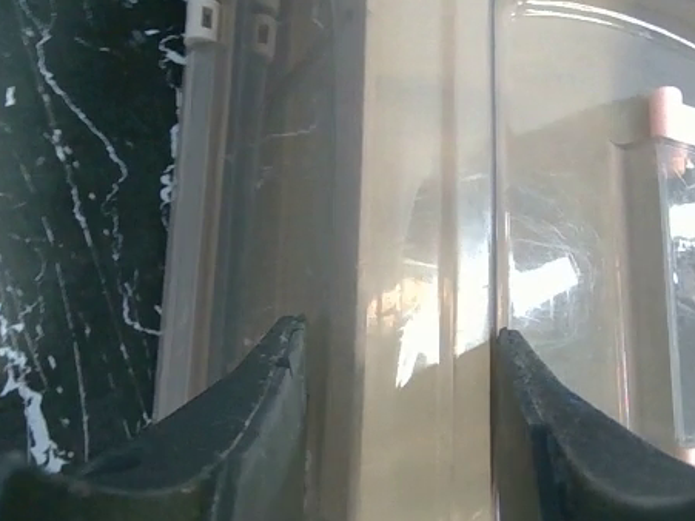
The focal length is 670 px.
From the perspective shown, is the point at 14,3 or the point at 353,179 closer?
the point at 353,179

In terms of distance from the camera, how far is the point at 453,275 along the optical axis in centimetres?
13.9

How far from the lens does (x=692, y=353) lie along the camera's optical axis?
0.182 meters

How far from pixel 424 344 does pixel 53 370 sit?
0.211 meters

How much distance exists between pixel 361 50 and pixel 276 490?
0.322 feet

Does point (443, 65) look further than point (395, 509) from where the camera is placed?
Yes

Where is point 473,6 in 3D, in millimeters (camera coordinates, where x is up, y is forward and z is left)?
(62, 160, -31)

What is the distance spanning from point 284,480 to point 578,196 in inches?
4.82

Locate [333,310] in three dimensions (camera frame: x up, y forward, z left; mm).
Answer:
(-10, 137, 2)

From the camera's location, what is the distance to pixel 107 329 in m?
0.306

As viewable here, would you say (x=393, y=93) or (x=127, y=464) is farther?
(x=393, y=93)

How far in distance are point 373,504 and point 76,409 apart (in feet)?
0.691

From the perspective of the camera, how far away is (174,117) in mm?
341

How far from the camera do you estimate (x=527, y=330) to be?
16.3 centimetres

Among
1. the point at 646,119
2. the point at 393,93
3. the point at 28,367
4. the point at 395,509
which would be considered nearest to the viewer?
the point at 395,509

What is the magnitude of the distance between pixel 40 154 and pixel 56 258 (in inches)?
1.79

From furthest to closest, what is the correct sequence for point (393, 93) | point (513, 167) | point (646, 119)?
1. point (646, 119)
2. point (513, 167)
3. point (393, 93)

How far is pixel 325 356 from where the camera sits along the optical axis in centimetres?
13.4

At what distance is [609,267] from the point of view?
0.178m

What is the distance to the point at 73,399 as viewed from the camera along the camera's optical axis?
0.293m

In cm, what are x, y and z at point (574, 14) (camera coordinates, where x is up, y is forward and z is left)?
(7.2, 18.8, -6.6)

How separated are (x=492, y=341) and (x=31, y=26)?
26.7 centimetres

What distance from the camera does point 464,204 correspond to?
0.144 metres
